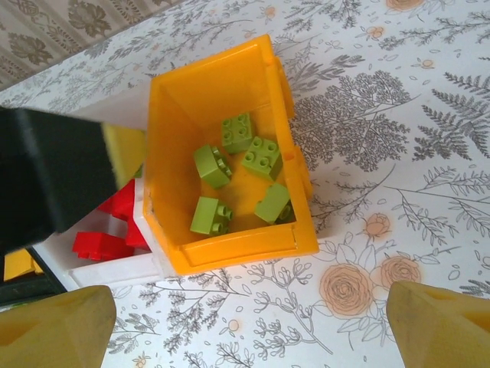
What is the maximum extent of the orange bin? Report lengths in cm. Number only. -> 17.9
distance from camera to the orange bin? Report lengths in cm. Number only. -> 28.5
